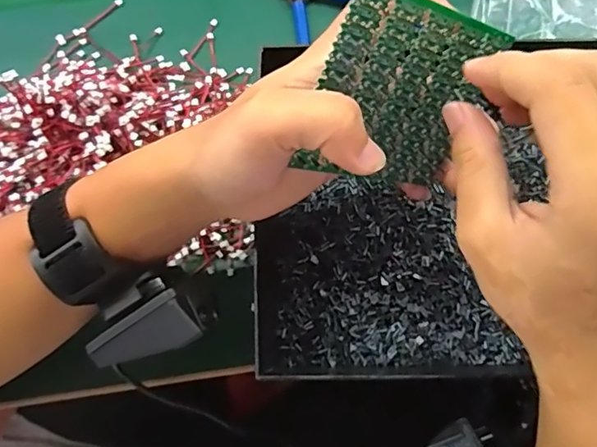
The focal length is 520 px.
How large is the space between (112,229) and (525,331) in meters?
0.184

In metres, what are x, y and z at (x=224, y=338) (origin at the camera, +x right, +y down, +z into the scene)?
(-0.047, 0.075, 0.351)

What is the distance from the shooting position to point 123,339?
0.276 meters

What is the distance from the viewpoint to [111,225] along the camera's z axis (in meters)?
0.250

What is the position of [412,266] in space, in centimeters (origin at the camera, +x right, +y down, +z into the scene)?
(6.8, 2.6, 30.5)

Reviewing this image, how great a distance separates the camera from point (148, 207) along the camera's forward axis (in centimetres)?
24.3

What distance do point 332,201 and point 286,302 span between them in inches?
2.69

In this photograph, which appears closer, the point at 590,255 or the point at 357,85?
the point at 590,255

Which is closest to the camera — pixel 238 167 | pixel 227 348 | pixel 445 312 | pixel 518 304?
pixel 518 304

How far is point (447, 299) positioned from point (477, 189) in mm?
127

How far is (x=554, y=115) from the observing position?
15.6 centimetres

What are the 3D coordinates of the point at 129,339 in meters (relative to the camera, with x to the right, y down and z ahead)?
(-0.084, 0.058, 0.275)

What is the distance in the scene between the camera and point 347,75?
205 mm

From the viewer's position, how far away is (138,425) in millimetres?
555

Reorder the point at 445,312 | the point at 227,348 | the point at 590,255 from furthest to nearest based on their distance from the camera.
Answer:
the point at 227,348 > the point at 445,312 > the point at 590,255

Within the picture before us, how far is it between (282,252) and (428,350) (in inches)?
4.13

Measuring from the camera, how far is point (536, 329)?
0.606ft

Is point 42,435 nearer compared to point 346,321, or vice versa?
point 346,321

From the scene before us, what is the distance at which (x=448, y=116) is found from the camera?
0.203m

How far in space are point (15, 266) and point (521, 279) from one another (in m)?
0.224

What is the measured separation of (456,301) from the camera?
0.989ft

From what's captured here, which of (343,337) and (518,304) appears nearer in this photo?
(518,304)

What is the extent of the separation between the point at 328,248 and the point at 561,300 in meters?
0.165
